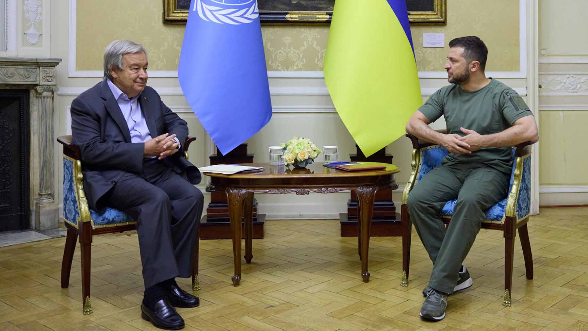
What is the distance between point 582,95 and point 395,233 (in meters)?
2.22

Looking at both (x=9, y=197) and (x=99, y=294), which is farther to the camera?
(x=9, y=197)

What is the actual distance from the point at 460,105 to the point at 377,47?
48.6 inches

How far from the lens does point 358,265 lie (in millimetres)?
3291

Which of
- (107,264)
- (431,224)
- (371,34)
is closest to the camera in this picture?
(431,224)

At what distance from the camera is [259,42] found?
159 inches

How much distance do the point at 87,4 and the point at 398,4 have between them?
225 cm

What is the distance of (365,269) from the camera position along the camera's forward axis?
2.95 metres

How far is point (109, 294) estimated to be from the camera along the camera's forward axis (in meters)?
2.78

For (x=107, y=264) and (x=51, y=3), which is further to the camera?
(x=51, y=3)

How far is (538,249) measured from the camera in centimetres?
362

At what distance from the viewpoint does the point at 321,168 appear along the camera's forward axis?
3146 millimetres

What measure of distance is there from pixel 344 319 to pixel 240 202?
77 centimetres

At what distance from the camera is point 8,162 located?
166 inches

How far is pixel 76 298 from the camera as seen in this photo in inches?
107

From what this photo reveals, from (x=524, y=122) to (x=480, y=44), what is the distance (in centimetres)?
45

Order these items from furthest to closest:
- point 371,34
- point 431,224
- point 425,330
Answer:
point 371,34 → point 431,224 → point 425,330

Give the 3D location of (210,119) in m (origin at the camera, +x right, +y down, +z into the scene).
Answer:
(-0.54, -0.29, 3.89)

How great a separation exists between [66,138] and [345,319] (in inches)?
61.4

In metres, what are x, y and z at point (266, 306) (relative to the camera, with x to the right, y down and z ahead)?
(-0.12, 0.60, 2.59)

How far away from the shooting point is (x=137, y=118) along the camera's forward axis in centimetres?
283

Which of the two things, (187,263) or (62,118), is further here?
(62,118)

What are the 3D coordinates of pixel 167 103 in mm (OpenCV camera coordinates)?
(-951, -466, 4543)
